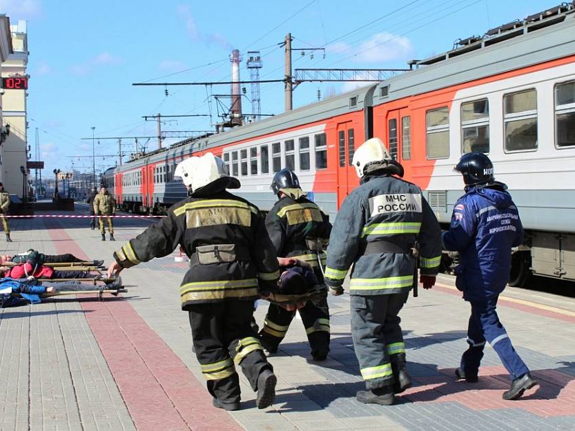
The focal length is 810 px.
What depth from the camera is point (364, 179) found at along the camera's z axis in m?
5.91

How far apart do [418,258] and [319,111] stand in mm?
12071

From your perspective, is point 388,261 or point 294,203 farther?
point 294,203

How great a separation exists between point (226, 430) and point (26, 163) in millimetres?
59418

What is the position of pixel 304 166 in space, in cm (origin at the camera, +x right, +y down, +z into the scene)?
(40, -117, 1927)

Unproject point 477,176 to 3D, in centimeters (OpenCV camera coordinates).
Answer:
(143, -29, 609)

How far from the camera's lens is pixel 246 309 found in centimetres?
568

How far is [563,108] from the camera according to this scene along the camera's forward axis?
10431 millimetres

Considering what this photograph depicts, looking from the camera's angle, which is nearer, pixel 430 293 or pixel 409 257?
pixel 409 257

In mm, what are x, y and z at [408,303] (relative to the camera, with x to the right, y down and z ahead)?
(1594, 1159, 10601)

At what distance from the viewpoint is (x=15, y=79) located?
32.1 metres

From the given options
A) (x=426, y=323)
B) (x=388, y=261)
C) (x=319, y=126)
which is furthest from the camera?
(x=319, y=126)

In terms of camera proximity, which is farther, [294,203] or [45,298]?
[45,298]

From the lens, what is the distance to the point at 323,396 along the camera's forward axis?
19.5 ft

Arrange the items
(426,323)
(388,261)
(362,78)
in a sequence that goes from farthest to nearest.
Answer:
(362,78) → (426,323) → (388,261)

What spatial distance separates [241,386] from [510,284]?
7396 millimetres

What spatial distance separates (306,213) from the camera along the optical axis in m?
7.21

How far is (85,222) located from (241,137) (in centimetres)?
1392

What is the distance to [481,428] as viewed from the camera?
5081mm

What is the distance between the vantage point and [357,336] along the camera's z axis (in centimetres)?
575

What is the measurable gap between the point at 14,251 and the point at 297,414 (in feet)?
52.6

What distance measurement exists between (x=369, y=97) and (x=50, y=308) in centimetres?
796

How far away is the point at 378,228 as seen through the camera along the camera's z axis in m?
5.68
